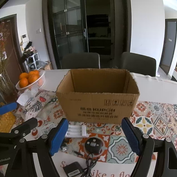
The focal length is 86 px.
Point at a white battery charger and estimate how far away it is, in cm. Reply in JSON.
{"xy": [76, 131], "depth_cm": 27.9}
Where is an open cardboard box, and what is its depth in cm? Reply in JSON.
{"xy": [98, 100], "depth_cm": 22.2}
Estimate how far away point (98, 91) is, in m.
0.38
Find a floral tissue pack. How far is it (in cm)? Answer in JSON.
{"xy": [35, 103], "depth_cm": 33.3}
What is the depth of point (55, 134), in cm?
7.7
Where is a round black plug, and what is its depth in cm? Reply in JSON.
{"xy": [93, 144], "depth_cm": 23.0}
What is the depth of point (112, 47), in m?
1.41
